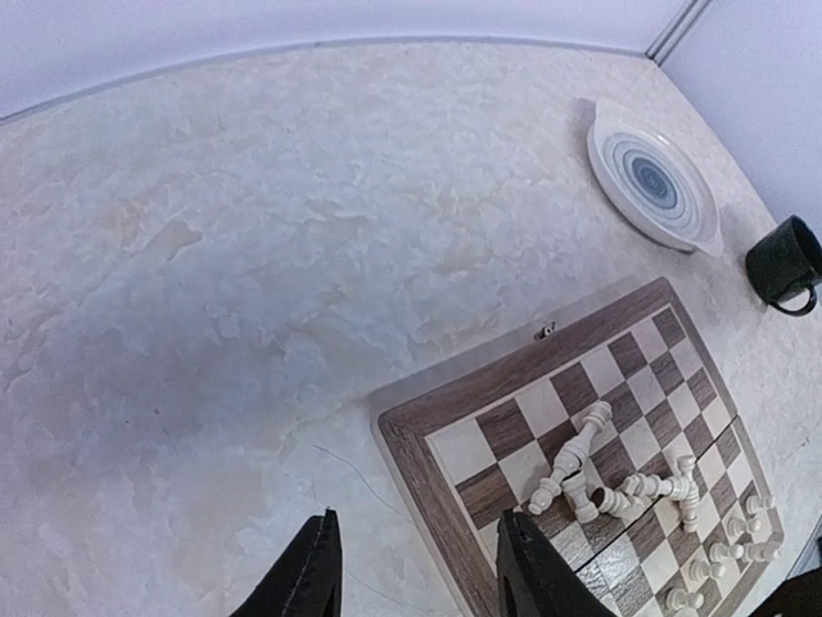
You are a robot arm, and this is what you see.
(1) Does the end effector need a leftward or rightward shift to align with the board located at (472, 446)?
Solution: right
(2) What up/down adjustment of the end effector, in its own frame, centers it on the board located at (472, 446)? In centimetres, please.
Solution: down by 9.7 centimetres
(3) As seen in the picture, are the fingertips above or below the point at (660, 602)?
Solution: above
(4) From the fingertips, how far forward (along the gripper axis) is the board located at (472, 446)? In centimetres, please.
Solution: about 13.1 centimetres
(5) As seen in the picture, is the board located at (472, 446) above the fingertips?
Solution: yes
